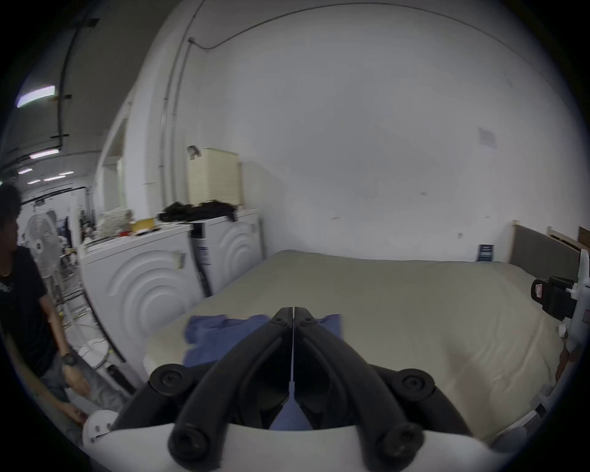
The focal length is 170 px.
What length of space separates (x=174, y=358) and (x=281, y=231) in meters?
1.187

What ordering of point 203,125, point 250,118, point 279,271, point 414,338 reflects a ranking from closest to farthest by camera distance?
1. point 414,338
2. point 279,271
3. point 250,118
4. point 203,125

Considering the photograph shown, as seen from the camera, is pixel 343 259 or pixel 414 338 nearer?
pixel 414 338

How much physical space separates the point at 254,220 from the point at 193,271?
2.081ft

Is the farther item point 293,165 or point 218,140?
point 218,140

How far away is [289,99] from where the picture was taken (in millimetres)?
1149

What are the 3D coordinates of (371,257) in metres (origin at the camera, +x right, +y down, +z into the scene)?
(0.561, 0.155, 1.210)

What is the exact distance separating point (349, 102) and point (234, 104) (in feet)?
3.587

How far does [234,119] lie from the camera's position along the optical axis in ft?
4.446

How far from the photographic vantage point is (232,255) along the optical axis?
3.468 feet

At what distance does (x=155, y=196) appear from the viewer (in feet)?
4.021

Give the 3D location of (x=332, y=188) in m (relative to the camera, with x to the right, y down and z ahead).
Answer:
(0.269, -0.352, 1.212)

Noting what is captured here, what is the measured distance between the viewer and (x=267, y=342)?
0.071 m

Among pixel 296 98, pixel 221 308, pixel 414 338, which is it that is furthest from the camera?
pixel 296 98

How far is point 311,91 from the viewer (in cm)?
107.4

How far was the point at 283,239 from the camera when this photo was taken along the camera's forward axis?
145.1 cm

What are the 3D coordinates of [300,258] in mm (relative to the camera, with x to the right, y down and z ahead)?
(38, 148, 1190)

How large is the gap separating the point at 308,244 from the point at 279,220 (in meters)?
0.307

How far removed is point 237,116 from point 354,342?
6.111ft

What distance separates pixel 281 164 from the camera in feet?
4.304

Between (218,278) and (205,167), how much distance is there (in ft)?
2.478

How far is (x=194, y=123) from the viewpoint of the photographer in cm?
146.1

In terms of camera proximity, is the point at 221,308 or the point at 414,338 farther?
the point at 221,308
